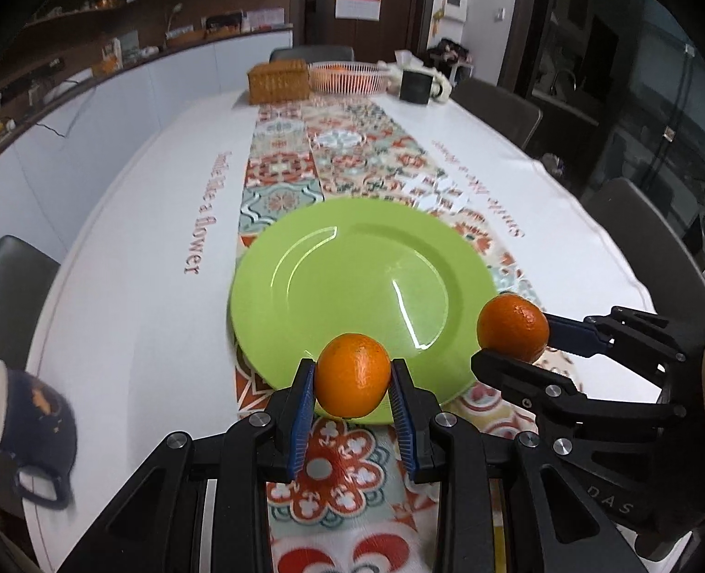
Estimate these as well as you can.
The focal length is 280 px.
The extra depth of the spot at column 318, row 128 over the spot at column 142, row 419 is 0.319 metres.
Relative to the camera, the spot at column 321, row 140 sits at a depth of 0.432 metres.
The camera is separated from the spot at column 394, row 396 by 0.099 metres.
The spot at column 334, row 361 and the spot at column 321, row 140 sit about 0.433 metres from each other.
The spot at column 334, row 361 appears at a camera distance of 0.099 metres.
